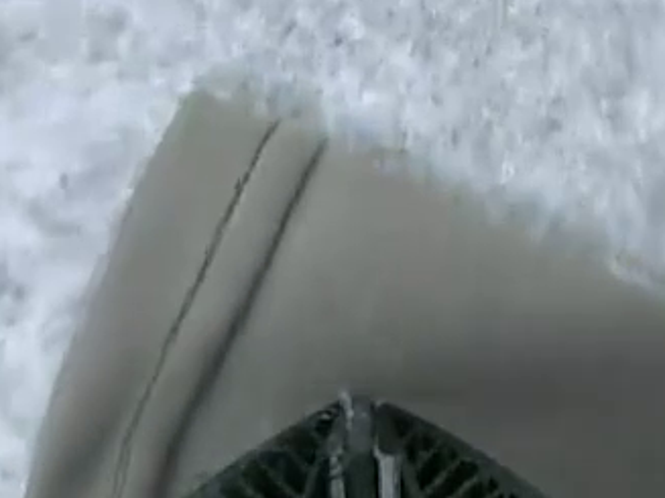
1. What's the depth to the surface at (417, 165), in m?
0.128m, roughly.
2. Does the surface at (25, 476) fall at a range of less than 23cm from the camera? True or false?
True.
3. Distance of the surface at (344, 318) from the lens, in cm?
The surface at (344, 318) sits about 12.5cm away.
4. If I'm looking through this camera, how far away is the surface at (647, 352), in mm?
That's 123mm.
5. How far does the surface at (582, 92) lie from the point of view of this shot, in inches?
That's 5.0in.
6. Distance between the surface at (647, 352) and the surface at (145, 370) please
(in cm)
Looks like 6.8cm.
